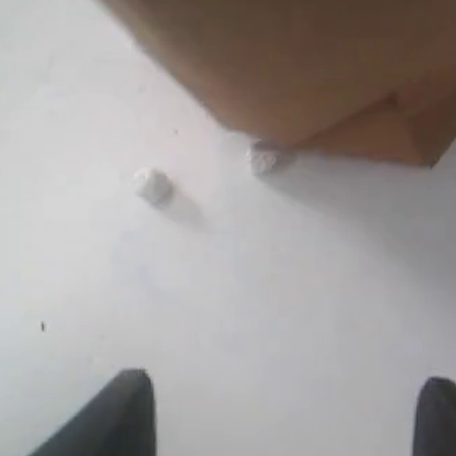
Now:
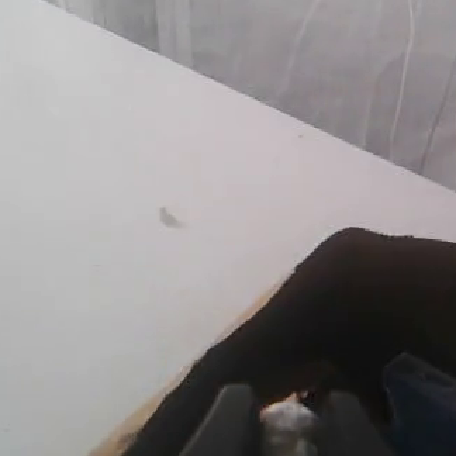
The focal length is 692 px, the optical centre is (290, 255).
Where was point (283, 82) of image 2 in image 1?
out of view
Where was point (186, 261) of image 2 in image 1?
out of view
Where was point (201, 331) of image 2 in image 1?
out of view
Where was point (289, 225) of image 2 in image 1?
out of view
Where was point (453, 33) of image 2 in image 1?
out of view
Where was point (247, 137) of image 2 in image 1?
out of view
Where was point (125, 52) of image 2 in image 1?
out of view
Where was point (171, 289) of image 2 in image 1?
out of view
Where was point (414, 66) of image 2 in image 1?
out of view
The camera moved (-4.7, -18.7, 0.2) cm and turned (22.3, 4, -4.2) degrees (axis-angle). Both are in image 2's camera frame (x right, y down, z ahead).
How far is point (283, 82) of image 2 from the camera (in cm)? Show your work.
Match in image 1: out of view, so can't triangulate
Depth ~ 89.6 cm
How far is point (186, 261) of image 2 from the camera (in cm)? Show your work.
Match in image 1: out of view, so can't triangulate
Depth ~ 62.8 cm
